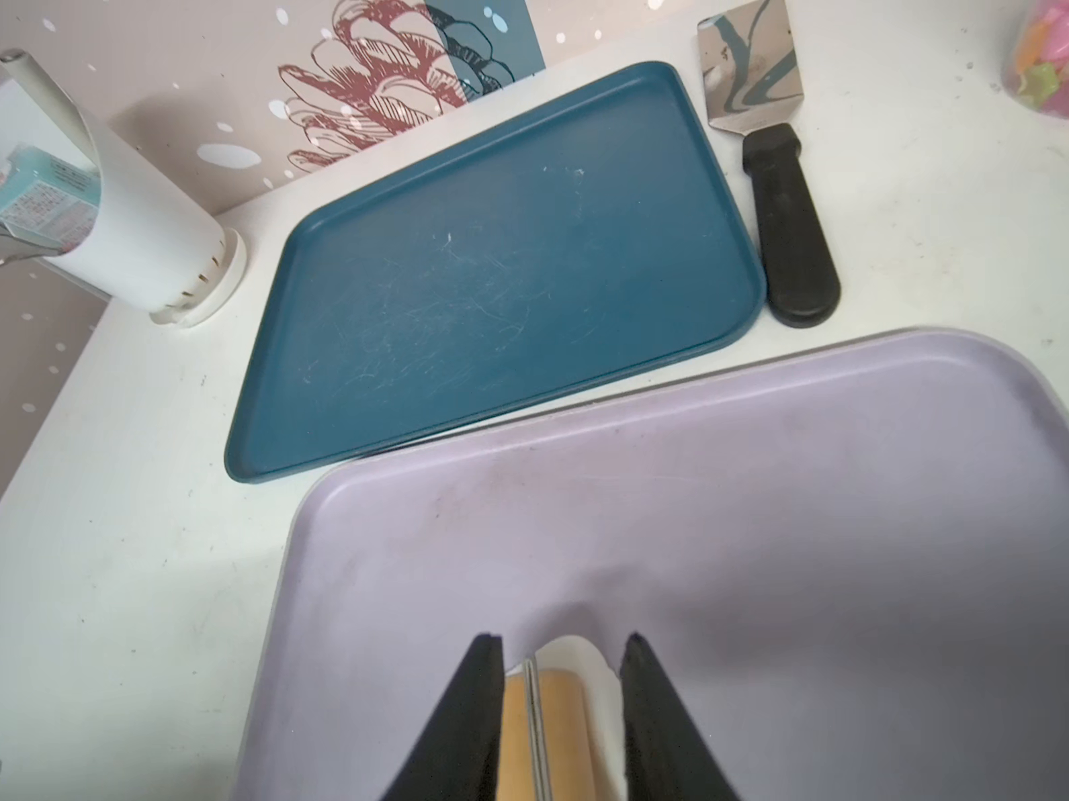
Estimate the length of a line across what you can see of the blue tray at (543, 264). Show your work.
True size ≈ 38.2 cm
Opposite edges: (244, 383), (726, 185)
Size in the image = √((726 - 244)² + (383 - 185)²) = 521 px
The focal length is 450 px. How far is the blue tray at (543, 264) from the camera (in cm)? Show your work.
Depth = focal length × true size / size in the image = 450 × 38.2 / 521 = 33.0 cm
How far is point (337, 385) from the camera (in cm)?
33.4
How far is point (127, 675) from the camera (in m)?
0.287
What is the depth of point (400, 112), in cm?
47.9
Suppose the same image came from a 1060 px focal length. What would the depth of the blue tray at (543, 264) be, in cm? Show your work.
Depth = focal length × true size / size in the image = 1060 × 38.2 / 521 = 77.7 cm
